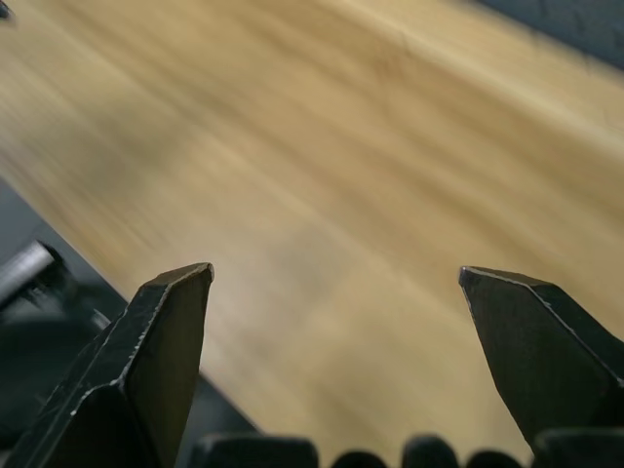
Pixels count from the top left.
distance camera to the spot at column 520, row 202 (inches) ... 8
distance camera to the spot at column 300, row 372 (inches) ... 7
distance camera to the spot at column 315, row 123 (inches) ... 9
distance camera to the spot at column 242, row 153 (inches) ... 9
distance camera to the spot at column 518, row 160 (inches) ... 8
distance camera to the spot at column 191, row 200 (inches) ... 8
